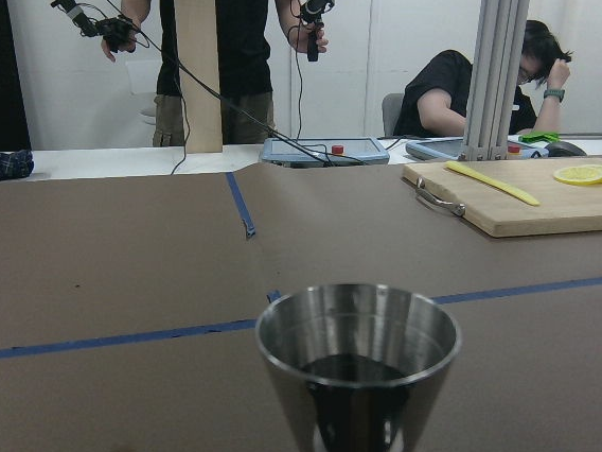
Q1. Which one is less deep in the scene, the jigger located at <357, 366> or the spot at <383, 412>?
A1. spot at <383, 412>

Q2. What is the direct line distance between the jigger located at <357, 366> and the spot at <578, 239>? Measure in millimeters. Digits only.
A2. 383

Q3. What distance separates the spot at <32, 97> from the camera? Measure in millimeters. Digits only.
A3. 2267

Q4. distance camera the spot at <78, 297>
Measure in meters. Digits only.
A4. 0.371

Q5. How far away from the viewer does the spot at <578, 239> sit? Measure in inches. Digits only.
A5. 19.0

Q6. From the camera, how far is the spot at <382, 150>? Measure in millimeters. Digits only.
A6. 1185

